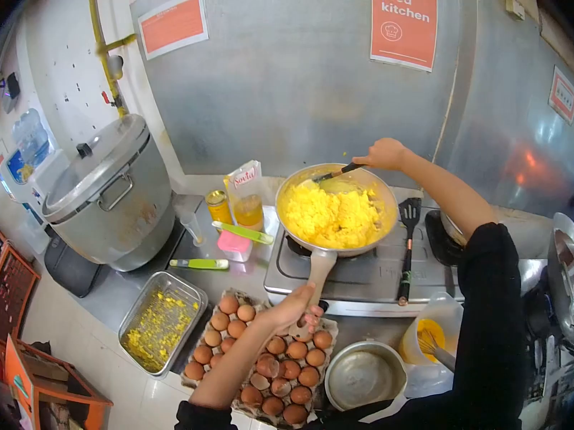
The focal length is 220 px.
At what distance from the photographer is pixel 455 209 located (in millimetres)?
250

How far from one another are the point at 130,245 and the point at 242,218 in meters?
0.384

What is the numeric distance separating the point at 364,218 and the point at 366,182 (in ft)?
0.435

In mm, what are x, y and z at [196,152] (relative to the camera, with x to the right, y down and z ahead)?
(-408, -283, 907)

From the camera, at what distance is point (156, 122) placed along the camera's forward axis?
81.0cm

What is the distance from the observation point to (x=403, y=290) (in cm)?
45.2

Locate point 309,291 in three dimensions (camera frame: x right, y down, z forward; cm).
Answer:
(3.7, 12.8, 35.0)

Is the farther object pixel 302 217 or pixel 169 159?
pixel 169 159

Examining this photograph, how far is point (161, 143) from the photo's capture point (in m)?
0.885

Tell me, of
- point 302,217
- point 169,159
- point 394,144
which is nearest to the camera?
point 394,144

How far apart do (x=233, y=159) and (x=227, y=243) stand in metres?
0.431

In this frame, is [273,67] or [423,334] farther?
[273,67]

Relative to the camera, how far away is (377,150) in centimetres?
41.7

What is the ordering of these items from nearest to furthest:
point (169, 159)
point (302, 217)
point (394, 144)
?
1. point (394, 144)
2. point (302, 217)
3. point (169, 159)

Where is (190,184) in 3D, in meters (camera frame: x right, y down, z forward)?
(-0.507, -0.163, 1.079)

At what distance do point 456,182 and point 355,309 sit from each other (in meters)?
0.373

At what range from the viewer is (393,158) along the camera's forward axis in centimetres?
39.0

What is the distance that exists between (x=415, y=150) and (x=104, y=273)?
1.302 m

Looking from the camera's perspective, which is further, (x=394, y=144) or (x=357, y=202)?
(x=357, y=202)

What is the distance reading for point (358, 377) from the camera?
42.2 cm

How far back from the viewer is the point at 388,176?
0.908 m

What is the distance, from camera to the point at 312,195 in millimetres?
605

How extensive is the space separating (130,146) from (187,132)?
43.2 cm
